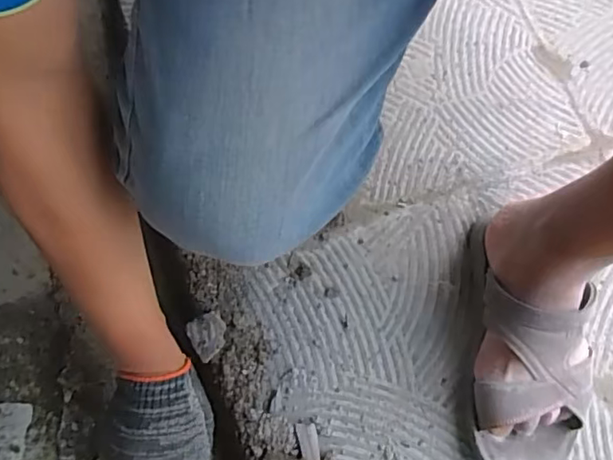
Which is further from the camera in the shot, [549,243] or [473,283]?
[473,283]

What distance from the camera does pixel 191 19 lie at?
30.3cm

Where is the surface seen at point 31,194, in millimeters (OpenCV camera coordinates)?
(-171, -22, 348)

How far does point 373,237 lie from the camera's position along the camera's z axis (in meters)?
0.602

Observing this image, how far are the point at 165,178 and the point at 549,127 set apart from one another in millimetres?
502

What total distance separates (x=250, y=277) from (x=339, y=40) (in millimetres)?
306

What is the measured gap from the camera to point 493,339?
0.529 meters

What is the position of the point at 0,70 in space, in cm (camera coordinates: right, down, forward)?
(-17.1, -8.9, 31.6)

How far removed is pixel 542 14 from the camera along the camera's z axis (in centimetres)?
71.0

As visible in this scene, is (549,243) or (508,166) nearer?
(549,243)

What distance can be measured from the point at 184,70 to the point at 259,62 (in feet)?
0.131

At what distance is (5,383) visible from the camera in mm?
523

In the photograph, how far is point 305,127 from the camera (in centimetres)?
31.0

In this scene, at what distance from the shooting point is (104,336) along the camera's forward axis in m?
0.402

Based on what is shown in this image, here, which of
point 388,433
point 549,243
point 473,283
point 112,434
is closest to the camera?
point 112,434

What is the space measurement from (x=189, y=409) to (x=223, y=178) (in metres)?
0.204

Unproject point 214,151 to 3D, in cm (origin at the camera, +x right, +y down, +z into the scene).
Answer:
(-4.8, -4.1, 29.7)

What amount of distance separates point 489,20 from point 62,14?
0.534 metres

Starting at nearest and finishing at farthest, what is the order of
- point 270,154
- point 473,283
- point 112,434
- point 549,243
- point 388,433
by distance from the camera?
point 270,154 → point 112,434 → point 549,243 → point 388,433 → point 473,283

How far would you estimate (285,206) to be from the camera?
1.029 feet

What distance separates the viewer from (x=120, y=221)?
0.392 meters

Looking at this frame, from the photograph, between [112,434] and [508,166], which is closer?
[112,434]

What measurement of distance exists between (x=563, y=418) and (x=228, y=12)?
44.3cm
